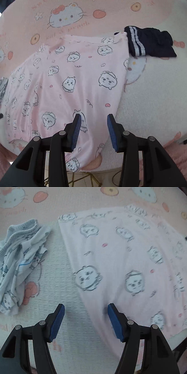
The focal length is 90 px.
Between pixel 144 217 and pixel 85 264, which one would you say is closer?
pixel 85 264

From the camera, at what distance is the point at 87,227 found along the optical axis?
0.584 feet

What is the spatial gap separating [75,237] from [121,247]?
0.10m

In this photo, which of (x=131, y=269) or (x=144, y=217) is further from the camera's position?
(x=144, y=217)

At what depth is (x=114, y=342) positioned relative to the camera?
111mm

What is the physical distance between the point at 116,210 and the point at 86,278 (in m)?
0.25

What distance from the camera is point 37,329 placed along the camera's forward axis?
58mm

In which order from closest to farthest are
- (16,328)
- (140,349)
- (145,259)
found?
(16,328) < (140,349) < (145,259)

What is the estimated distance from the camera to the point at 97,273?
143 millimetres

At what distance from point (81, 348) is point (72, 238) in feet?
0.67

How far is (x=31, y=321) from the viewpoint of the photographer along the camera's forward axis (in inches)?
4.70

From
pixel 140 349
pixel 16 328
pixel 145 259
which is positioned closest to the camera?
pixel 16 328

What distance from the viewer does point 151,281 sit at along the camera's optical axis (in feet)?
0.46

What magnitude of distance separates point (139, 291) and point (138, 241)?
112 millimetres

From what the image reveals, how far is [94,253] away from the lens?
0.507ft

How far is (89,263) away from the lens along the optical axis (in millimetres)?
149

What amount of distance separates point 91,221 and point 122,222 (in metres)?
0.08

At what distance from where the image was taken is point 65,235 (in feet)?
0.56

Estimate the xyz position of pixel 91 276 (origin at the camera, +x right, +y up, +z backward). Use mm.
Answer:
(-3, 6, -142)

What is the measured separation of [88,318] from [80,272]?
74 millimetres

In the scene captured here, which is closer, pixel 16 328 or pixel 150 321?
pixel 16 328

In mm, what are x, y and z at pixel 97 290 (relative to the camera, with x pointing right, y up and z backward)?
(5, -15, -136)

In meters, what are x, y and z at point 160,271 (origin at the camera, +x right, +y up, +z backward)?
(0.139, 0.020, -0.146)
